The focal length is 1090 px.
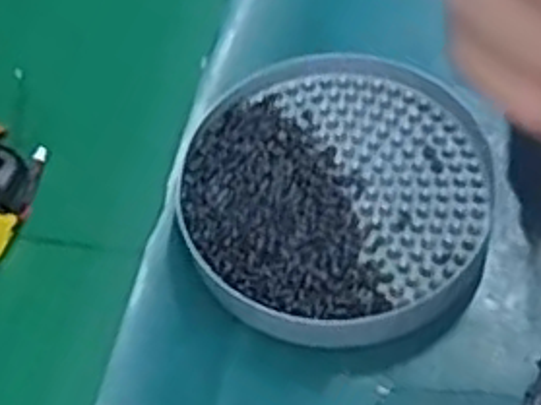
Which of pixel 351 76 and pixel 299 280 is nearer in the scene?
pixel 299 280

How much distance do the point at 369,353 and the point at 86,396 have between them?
0.336 ft

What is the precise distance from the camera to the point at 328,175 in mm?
404

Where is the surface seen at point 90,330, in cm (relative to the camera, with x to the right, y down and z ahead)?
(-6.6, 4.7, 40.3)

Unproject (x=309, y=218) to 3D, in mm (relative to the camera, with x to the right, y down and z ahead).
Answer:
(14, 6, 391)

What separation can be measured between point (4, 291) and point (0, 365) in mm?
30

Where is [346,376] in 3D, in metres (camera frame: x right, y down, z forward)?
(0.026, 0.060, 0.372)

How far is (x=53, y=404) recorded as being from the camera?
0.389 meters

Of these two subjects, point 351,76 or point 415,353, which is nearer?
point 415,353

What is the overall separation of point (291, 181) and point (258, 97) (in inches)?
1.78

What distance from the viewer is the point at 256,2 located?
470 mm

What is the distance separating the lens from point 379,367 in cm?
37.2

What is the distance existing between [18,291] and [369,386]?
0.138 meters

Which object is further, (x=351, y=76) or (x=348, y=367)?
(x=351, y=76)

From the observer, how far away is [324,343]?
0.378 metres

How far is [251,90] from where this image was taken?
0.426 meters

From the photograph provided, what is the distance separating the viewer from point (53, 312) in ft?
1.334

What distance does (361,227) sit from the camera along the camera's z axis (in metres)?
0.394

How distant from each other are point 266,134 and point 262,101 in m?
0.019

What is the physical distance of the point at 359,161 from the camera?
40.9cm
